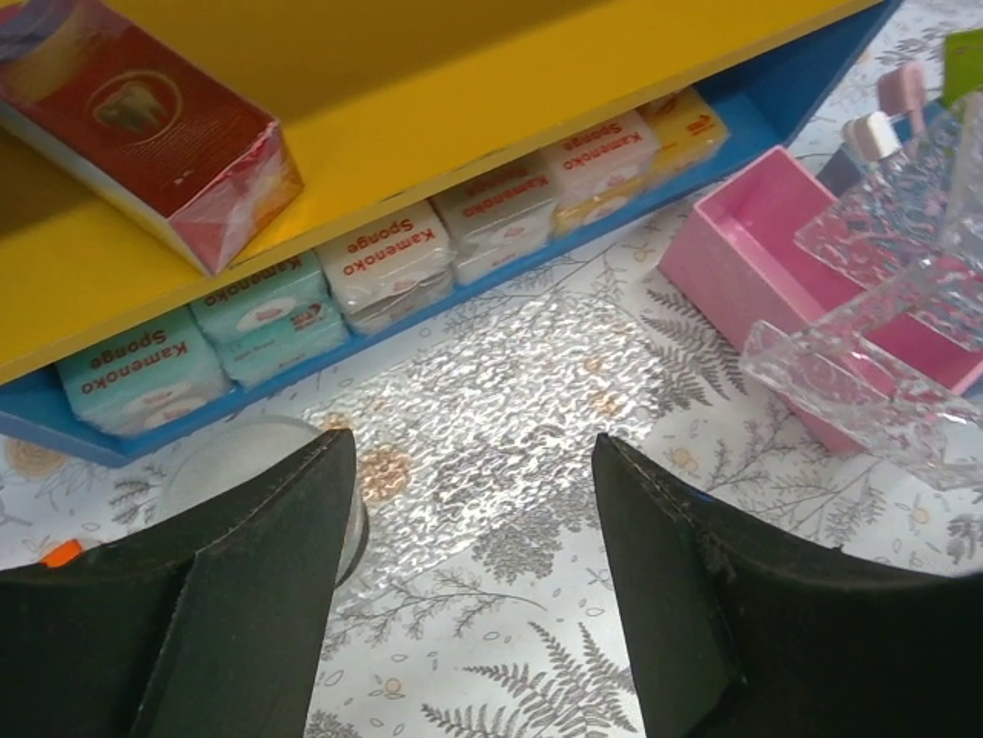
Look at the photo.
The gap between the jaw tips and the orange box at [195, 162] is about 14 centimeters.
Measured along the approach axis, the fingertips are short of the pink bin at [734, 260] by 18 centimeters.
Horizontally, the pink bin at [734, 260] is offset from the gripper to the right.
